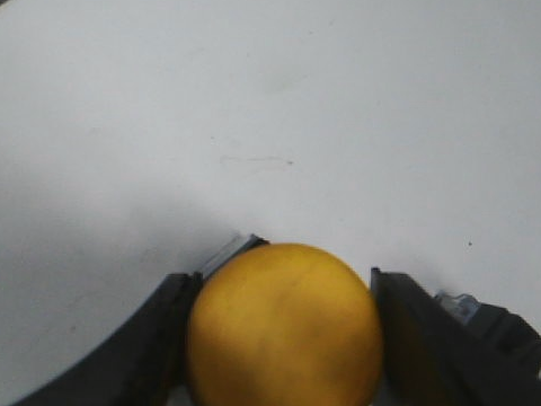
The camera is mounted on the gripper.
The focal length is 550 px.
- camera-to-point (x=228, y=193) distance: 17.6cm.
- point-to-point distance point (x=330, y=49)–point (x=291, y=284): 11.2cm.
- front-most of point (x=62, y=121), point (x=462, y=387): Point (x=462, y=387).
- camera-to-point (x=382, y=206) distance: 19.5cm.
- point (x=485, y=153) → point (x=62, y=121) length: 15.1cm.
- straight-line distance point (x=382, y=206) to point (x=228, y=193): 5.6cm.
